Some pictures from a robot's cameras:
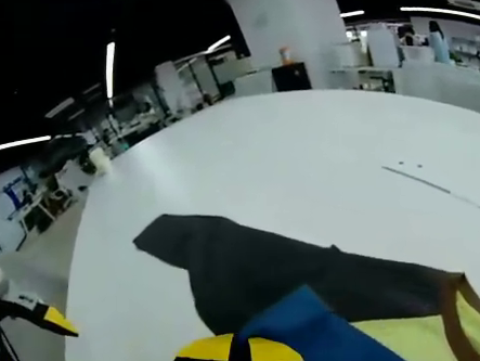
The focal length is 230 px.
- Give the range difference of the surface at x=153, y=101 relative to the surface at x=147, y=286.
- 4572 mm
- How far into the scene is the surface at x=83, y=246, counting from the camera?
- 449 mm
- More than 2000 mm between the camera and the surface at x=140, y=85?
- yes
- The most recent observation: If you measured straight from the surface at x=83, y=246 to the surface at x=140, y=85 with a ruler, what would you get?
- 5143 mm
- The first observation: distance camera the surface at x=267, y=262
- 231 mm
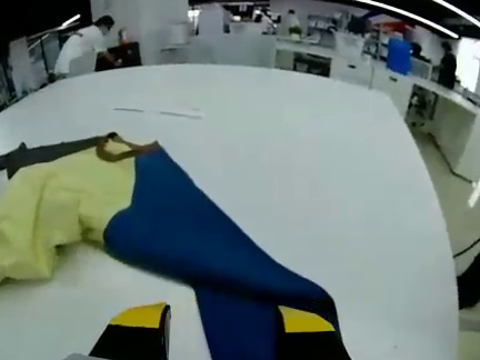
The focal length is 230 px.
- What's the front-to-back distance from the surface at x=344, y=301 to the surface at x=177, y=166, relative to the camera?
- 147 mm
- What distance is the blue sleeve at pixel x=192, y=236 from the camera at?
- 210 mm
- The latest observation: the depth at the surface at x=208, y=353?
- 132 mm
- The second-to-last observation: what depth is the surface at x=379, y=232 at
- 220 mm
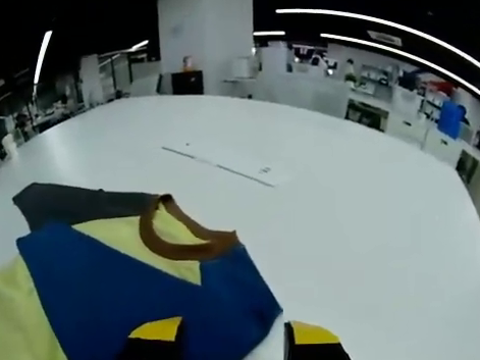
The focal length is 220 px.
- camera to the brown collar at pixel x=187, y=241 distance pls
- 218 mm
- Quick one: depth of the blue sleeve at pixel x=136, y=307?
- 146 mm
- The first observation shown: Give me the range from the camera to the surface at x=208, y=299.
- 211 mm
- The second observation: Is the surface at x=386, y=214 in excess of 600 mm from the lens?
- no
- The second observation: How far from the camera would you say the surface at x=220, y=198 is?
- 267 mm
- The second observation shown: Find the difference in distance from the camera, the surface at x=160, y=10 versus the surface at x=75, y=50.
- 793 mm
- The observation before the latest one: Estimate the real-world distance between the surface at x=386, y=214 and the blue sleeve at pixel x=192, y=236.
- 226 mm
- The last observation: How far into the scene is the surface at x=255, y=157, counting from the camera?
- 405 mm
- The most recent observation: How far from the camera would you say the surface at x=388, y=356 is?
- 105 mm
